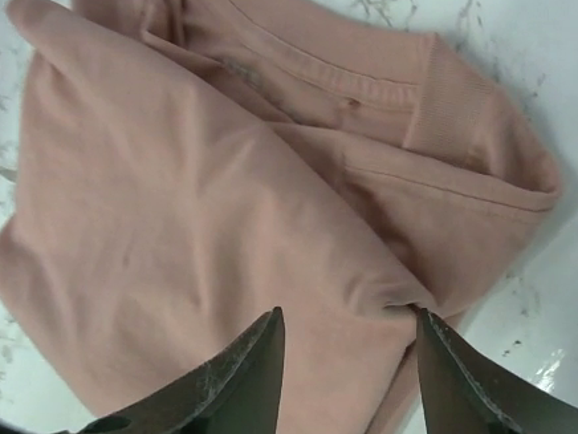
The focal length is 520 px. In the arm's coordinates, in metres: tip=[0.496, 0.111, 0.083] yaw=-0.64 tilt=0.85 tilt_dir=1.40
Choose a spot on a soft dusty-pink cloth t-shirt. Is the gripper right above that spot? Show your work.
Soft dusty-pink cloth t-shirt: pixel (239, 150)
Going straight down, the gripper lands at: (387, 307)
Gap right in the picture ≈ -0.063 m
Gap up in the picture ≈ 0.054 m
Picture right, in the arm's axes = (cos(yaw), sin(yaw)) = (cos(-0.64), sin(-0.64)) = (0.802, -0.597)
Picture up, in the arm's axes = (-sin(yaw), cos(yaw)) = (0.597, 0.802)
Move = gap right * picture right + gap up * picture up = -0.063 * (0.802, -0.597) + 0.054 * (0.597, 0.802) = (-0.018, 0.081) m
Target = tip + move = (0.496, 0.111) + (-0.018, 0.081) = (0.478, 0.192) m
Length of the move = sqrt((-0.018)^2 + 0.081^2) = 0.083 m
Lined up (within 0.02 m)? 0.083 >= 0.02, so no
